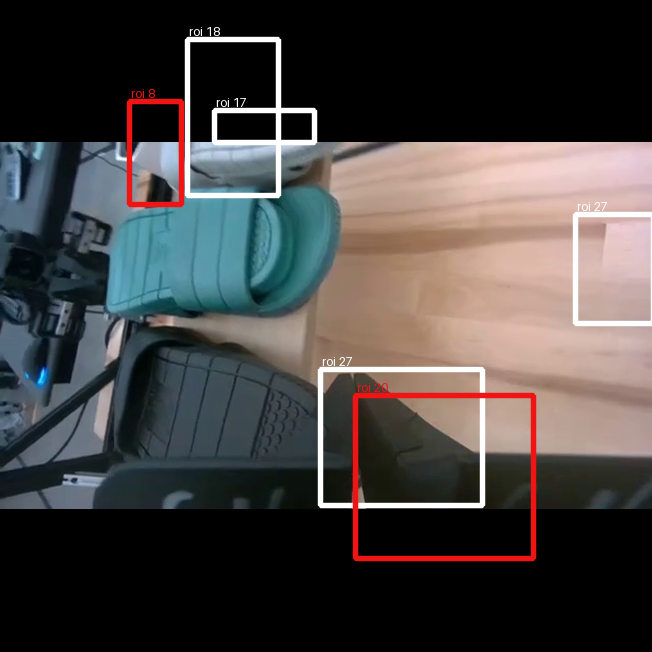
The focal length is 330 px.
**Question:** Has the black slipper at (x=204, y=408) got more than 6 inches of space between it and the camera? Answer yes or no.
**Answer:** Yes

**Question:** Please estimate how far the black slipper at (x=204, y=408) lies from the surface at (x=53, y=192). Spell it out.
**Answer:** Thirty-seven inches

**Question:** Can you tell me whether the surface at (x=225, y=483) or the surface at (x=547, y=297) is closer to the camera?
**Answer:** The surface at (x=225, y=483)

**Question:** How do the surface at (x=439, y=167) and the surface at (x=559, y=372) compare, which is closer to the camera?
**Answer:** The surface at (x=559, y=372)

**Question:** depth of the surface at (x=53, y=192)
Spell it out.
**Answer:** Thirty-three inches

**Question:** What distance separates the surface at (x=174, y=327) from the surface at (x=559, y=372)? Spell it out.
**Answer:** Fifteen inches

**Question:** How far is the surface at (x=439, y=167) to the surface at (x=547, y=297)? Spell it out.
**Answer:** Seven inches

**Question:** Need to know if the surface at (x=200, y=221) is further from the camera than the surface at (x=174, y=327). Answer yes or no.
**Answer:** No

